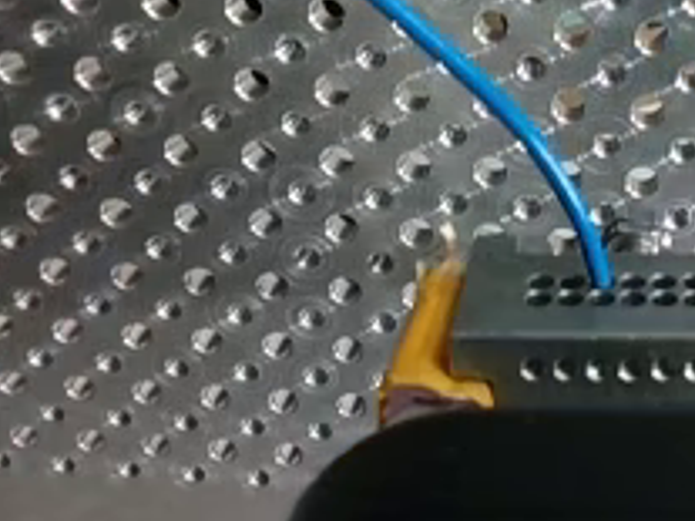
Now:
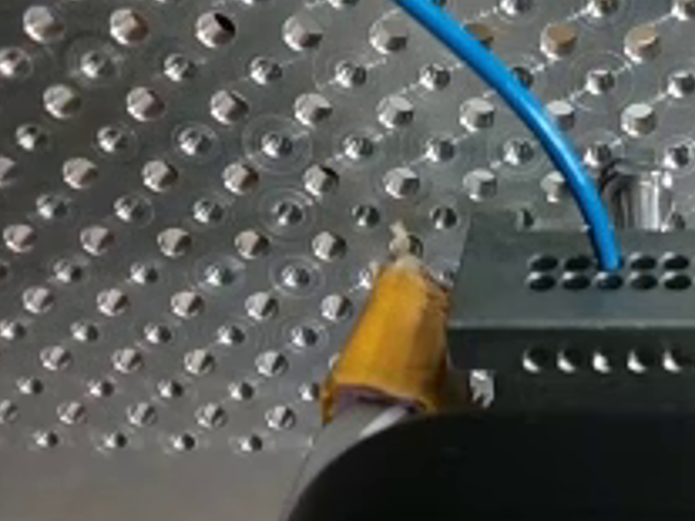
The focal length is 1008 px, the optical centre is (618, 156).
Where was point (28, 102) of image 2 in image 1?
[72, 145]
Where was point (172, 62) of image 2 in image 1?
[209, 112]
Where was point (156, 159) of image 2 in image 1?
[187, 202]
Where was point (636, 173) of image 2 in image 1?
[637, 232]
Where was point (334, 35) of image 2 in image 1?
[360, 93]
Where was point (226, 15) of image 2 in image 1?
[262, 71]
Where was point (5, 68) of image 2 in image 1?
[53, 113]
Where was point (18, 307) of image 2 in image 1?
[47, 337]
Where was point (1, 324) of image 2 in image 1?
[30, 352]
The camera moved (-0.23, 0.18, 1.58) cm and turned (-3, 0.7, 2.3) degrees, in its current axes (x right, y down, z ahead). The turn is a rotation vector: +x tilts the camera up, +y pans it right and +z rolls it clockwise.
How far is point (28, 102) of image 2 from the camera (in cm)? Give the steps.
Match in image 1: (72, 145)
Lens distortion: small
Without the rotation = (72, 145) rotated by (3, -0.7, -2.3) degrees = (54, 114)
Disparity in x = 54 - 28 = 26 px
Pixels from centre = 54 - 618 = -564 px
Depth = (focal length * move right - pixels from centre * move ahead) / disparity = (1008 * (-0.23) - (-564) * 1.58) / 26 = (-231.84 - (-891.12)) / 26 = 659.28 / 26 = 25.4 cm
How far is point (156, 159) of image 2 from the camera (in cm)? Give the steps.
Match in image 1: (187, 202)
Lens distortion: small
Without the rotation = (187, 202) rotated by (3, -0.7, -2.3) degrees = (174, 167)
Disparity in x = 174 - 156 = 18 px
Pixels from centre = 174 - 618 = -444 px
Depth = (focal length * move right - pixels from centre * move ahead) / disparity = (1008 * (-0.23) - (-444) * 1.58) / 18 = (-231.84 - (-701.52)) / 18 = 469.68 / 18 = 26.1 cm
